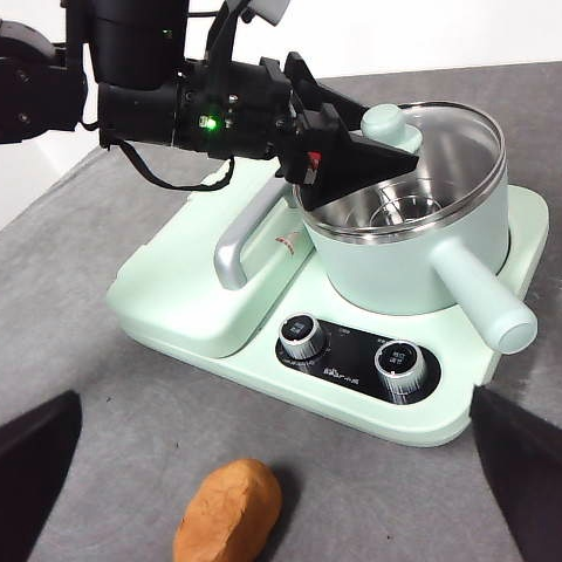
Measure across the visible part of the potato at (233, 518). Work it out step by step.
Real span: about 5.8 cm
Edges: (192, 499), (266, 535)
Apparent span = sqrt((266 - 192)^2 + (535 - 499)^2) = 82 px
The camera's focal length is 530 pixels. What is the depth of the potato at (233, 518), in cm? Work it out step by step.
Distance from the camera = focal length * real span / apparent span = 530 * 5.8 / 82 = 37.5 cm
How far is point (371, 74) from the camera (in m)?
0.84
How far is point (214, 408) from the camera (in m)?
0.49
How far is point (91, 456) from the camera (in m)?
0.50
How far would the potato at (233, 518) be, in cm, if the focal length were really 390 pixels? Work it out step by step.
Distance from the camera = focal length * real span / apparent span = 390 * 5.8 / 82 = 27.6 cm
